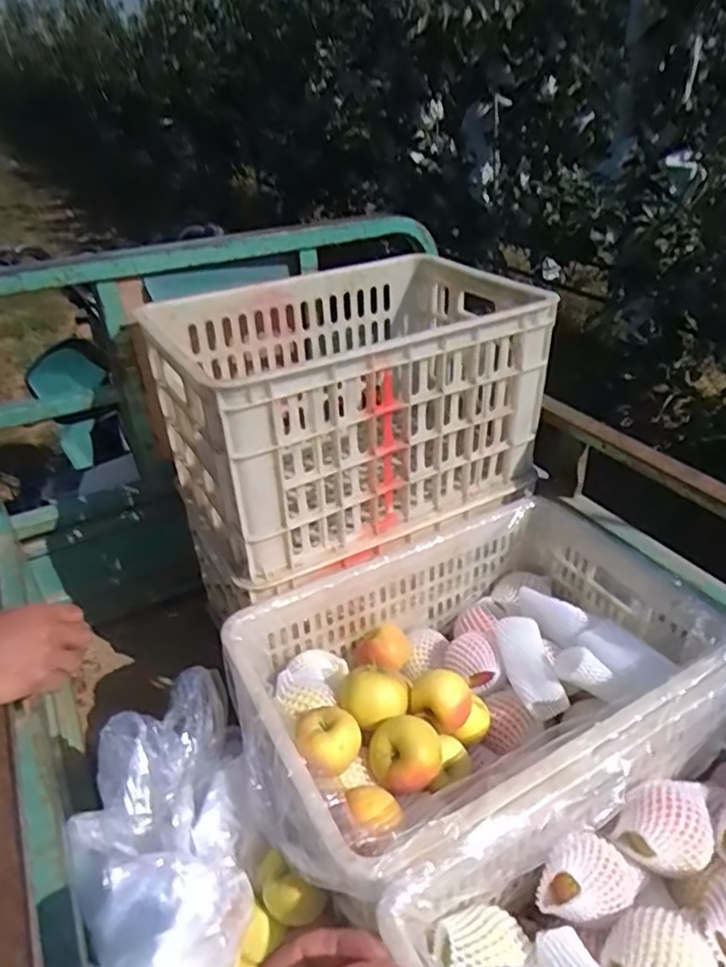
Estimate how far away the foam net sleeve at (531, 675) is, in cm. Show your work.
Endpoints: (508, 616), (549, 720)
Real span ≈ 14.3 cm
Span in the image = √((549 - 508)² + (720 - 616)²) = 112 px
Focal length ≈ 630 px
Distance from the camera = focal length · real span / span in the image = 630 · 14.3 / 112 = 80.4 cm
